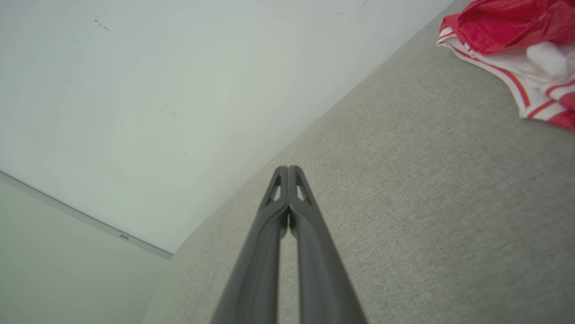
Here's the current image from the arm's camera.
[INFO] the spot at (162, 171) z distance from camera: 78 cm.
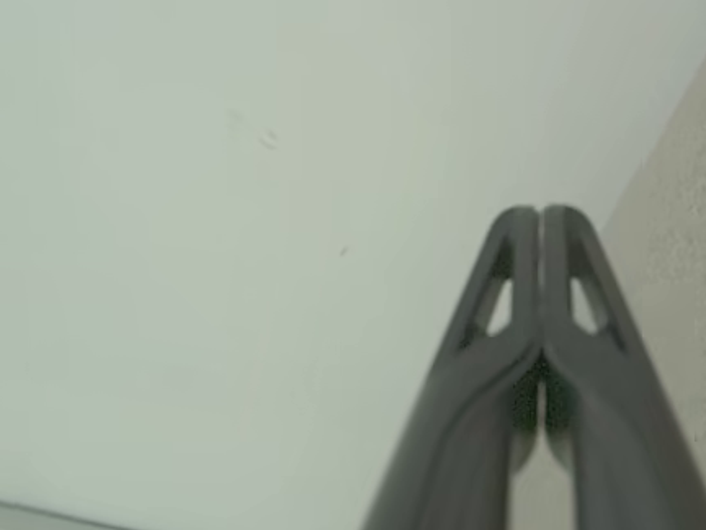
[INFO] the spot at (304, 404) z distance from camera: 96 cm.
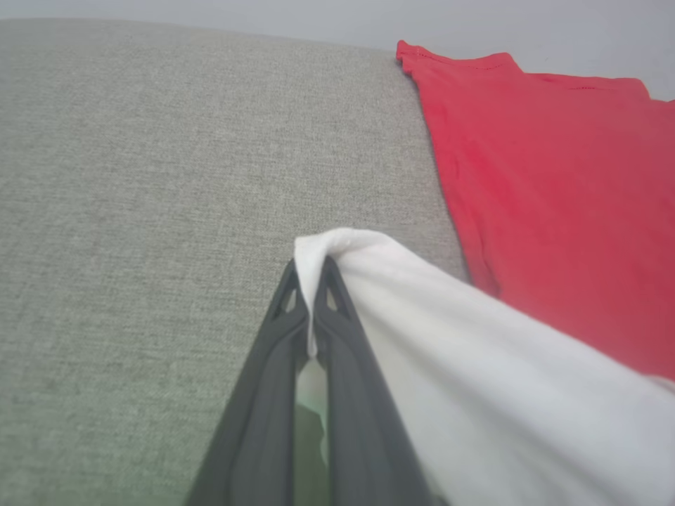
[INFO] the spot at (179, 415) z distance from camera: 10 cm.
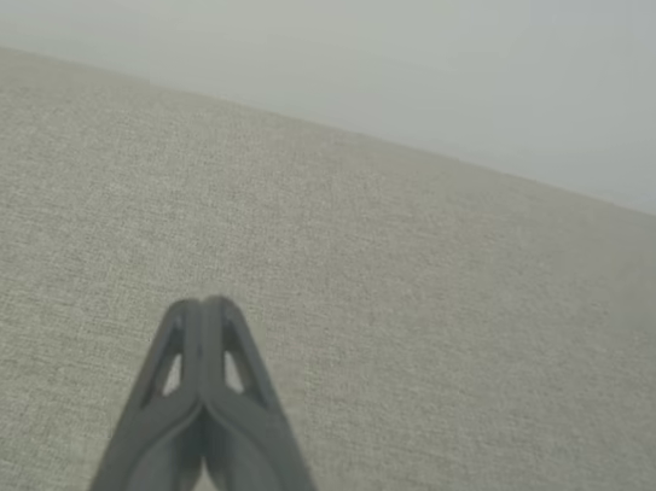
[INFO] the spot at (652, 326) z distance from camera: 36 cm.
